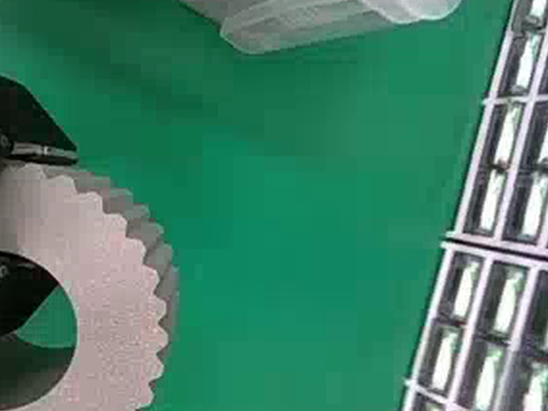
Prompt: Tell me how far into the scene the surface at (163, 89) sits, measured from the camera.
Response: 0.261 metres or so.

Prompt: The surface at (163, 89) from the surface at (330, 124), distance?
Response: Around 0.152 metres, point to point.

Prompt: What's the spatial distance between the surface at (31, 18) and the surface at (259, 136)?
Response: About 0.162 metres.

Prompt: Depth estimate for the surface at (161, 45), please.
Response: The camera is 0.257 metres from the surface at (161, 45).

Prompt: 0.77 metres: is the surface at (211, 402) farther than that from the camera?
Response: No

